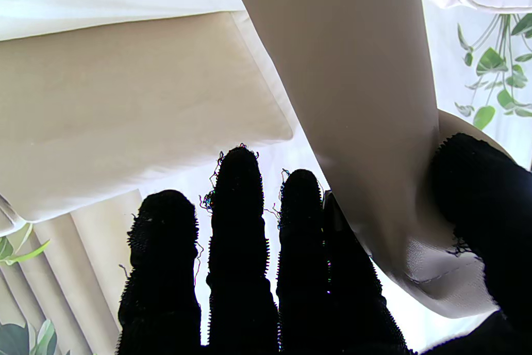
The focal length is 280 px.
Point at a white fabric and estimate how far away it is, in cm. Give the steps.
Pixel: (122, 101)
Edge pixels: (118, 24), (142, 182)
Span in pixels = √((142 − 118)² + (182 − 24)²) = 160 px
Physical span ≈ 21.5 cm
Distance from the camera = focal length × physical span ÷ span in pixels = 280 × 21.5 ÷ 160 = 37.6 cm
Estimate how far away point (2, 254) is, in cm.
33.6
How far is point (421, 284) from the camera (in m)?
0.10
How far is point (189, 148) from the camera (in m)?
0.42
